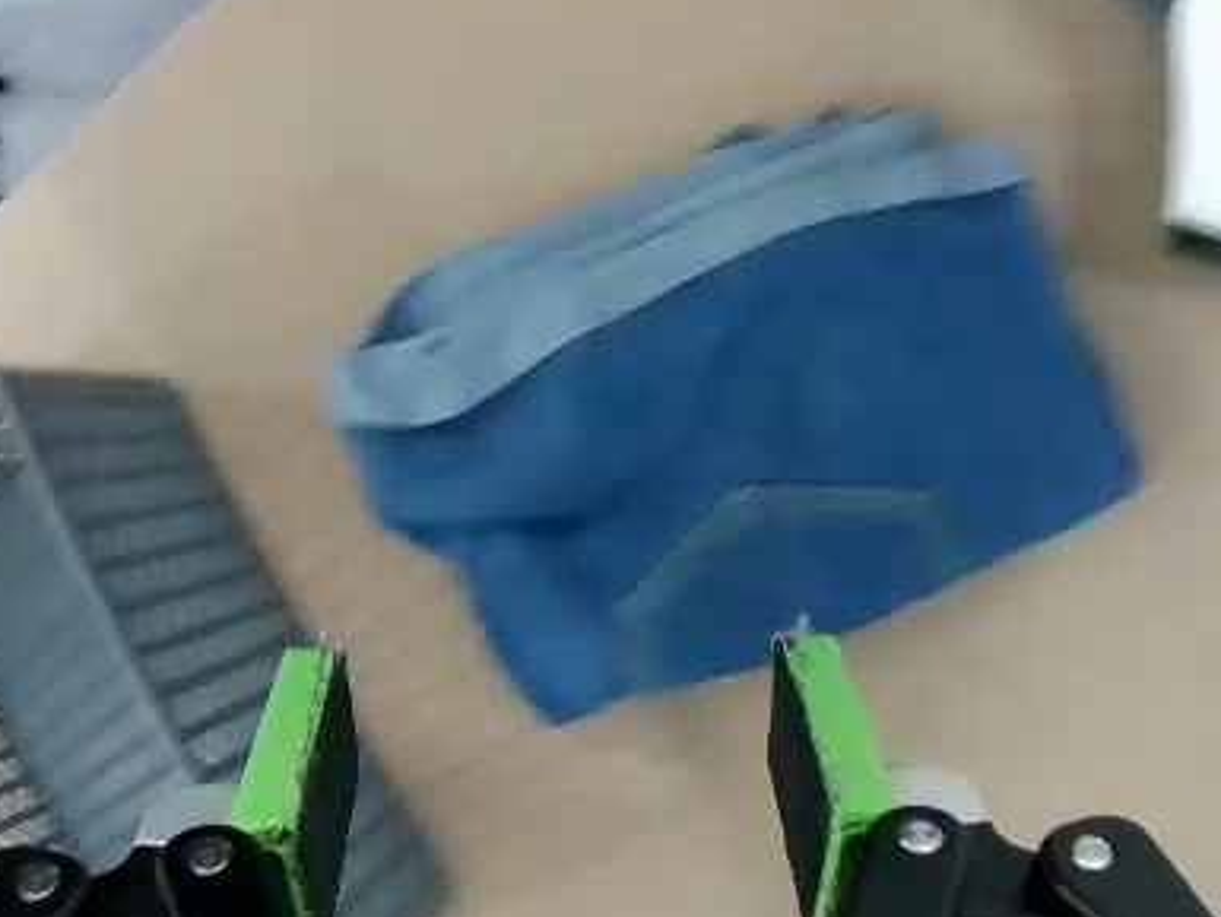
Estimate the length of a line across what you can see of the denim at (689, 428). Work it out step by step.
Physical span ≈ 25.3 cm
Edges: (422, 545), (1059, 267)
Span in pixels = √((1059 − 422)² + (545 − 267)²) = 695 px
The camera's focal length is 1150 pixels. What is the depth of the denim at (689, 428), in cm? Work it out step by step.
Depth = focal length × physical span / span in pixels = 1150 × 25.3 / 695 = 41.9 cm
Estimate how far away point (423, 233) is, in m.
0.48
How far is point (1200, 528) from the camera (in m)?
0.38
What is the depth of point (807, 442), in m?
0.40
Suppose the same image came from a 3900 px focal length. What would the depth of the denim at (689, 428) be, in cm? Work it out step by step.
Depth = focal length × physical span / span in pixels = 3900 × 25.3 / 695 = 142.0 cm
